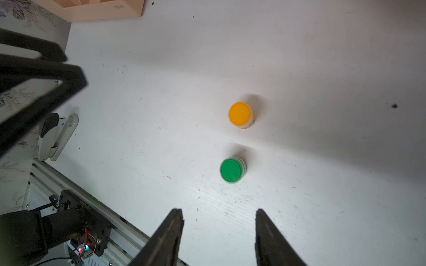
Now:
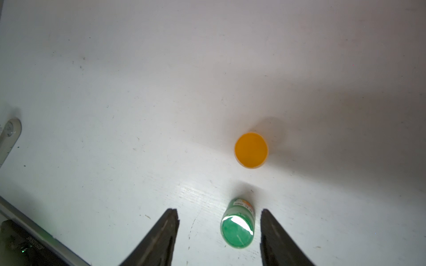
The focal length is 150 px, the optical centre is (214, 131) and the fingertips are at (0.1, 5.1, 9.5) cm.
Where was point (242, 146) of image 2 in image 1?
[234, 110]
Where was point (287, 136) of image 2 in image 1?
[267, 109]
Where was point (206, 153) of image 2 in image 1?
[211, 125]
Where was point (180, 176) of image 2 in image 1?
[192, 144]
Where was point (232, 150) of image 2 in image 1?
[227, 115]
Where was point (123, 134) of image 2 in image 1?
[152, 117]
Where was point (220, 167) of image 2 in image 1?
[221, 134]
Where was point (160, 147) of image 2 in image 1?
[178, 124]
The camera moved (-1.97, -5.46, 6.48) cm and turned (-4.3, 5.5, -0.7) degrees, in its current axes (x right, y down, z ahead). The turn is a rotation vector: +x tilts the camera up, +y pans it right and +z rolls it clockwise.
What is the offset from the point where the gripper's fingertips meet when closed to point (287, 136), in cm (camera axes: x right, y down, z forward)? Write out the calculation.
In image 1: (267, 109)
Lens distortion: small
With the camera's turn undone = (267, 109) rotated by (4.3, -5.5, 0.7) degrees = (252, 99)
Shift in y = 99 - 136 = -37 px
Pixels from centre = 99 - 131 = -32 px
Depth = (focal length * move down - pixels from centre * move ahead) / shift = (150 * (-5.46) - (-32) * 6.48) / (-37) = (-819 - (-207.36)) / (-37) = -611.64 / (-37) = 16.5 cm
Right of the camera = (x - centre x) * depth / focal length = (287 - 214) * 16.5 / 150 = 8.0 cm
Down from the camera = (y - centre y) * depth / focal length = (136 - 131) * 16.5 / 150 = 0.6 cm
From the fingertips = (right, down, depth) - fingertips = (8.0, 0.6, 16.5) - (0.1, 5.1, 9.5) = (7.9, -4.5, 7.0) cm
If I closed now, would that point be between the fingertips? no
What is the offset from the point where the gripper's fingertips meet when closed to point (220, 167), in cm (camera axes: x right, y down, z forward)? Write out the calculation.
In image 1: (221, 134)
Lens distortion: small
With the camera's turn undone = (221, 134) rotated by (4.3, -5.5, 0.7) degrees = (207, 123)
Shift in y = 123 - 167 = -44 px
Pixels from centre = 123 - 131 = -8 px
Depth = (focal length * move down - pixels from centre * move ahead) / shift = (150 * (-5.46) - (-8) * 6.48) / (-44) = (-819 - (-51.84)) / (-44) = -767.16 / (-44) = 17.4 cm
Right of the camera ≈ 0.7 cm
Down from the camera ≈ 3.8 cm
From the fingertips = (right, down, depth) - fingertips = (0.7, 3.8, 17.4) - (0.1, 5.1, 9.5) = (0.6, -1.3, 7.9) cm
If I closed now, would that point be between the fingertips? no
